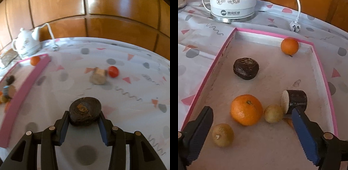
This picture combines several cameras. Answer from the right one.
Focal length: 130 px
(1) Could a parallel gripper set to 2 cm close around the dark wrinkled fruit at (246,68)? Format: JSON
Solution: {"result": false}
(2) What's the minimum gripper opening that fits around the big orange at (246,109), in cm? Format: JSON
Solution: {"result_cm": 4}
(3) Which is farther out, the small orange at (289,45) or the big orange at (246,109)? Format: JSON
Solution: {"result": "small orange"}
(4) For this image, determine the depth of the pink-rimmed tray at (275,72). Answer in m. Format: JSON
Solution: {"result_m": 0.25}
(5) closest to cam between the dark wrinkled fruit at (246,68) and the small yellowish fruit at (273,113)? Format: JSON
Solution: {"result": "small yellowish fruit"}
